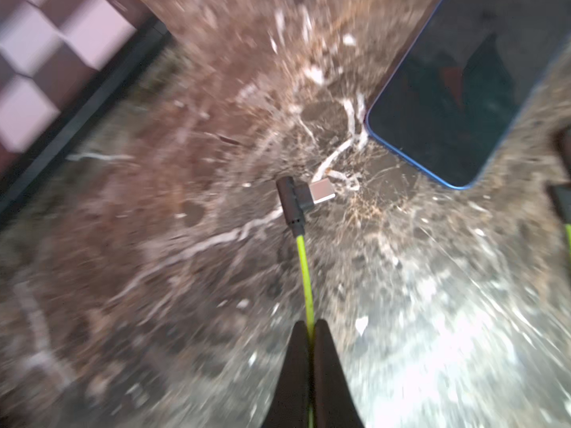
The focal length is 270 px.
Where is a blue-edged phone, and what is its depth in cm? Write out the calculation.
Pixel: (473, 75)
Edges: (428, 19), (532, 89)
Size in pixels = sqrt((532 - 428)**2 + (89 - 19)**2) = 125 px
Real size ~ 7.0 cm
Depth = focal length * real size / size in pixels = 270 * 7.0 / 125 = 15.1 cm
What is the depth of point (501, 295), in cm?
14.6
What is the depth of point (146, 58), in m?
0.175
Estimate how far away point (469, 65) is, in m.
0.157
